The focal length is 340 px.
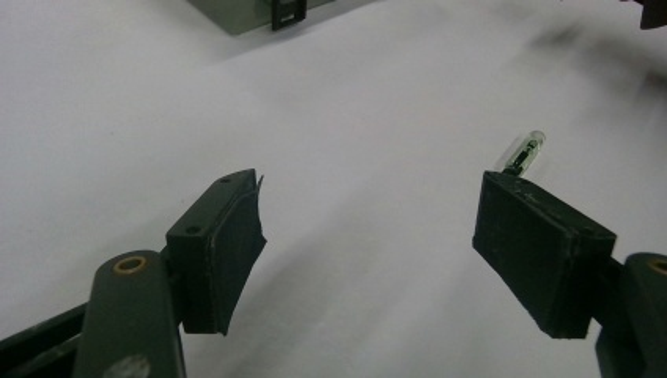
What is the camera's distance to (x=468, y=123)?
0.213m

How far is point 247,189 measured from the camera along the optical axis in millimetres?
92

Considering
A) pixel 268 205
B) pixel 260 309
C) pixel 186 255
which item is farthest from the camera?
pixel 268 205

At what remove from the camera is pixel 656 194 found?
21.6cm

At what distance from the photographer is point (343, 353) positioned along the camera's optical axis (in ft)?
0.402

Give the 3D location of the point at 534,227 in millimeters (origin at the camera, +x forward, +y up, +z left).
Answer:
(77, -9, -46)

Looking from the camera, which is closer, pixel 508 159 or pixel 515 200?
pixel 515 200

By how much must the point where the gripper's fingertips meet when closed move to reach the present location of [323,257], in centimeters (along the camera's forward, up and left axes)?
(3.0, -2.6, 1.4)

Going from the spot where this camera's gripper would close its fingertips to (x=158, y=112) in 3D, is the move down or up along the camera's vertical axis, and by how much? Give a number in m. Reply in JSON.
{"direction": "up", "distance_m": 0.039}

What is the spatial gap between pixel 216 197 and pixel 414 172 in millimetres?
122

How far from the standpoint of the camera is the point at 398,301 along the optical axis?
138mm

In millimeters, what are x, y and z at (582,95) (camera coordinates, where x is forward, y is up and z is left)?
(265, 74, -195)

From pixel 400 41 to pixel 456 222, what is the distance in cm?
14.9

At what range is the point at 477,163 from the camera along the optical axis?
0.640ft

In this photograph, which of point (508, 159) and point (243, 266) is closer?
point (243, 266)

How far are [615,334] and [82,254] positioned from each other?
0.504 feet

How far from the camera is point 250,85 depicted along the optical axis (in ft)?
0.617

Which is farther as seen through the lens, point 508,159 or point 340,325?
point 508,159

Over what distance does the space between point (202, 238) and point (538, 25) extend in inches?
14.53

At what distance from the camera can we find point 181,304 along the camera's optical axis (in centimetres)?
6.7

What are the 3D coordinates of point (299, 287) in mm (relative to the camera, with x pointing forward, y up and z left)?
(133, -38, 13)

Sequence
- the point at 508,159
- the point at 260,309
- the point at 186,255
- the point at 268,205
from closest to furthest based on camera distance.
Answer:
the point at 186,255 < the point at 260,309 < the point at 268,205 < the point at 508,159

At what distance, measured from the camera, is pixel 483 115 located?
0.222 m

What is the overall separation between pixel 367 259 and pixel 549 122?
179 millimetres

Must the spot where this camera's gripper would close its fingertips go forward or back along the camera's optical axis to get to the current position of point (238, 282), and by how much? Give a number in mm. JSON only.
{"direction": "back", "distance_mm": 29}

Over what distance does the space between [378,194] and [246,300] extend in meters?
0.078

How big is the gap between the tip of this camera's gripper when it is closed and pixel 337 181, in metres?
0.055
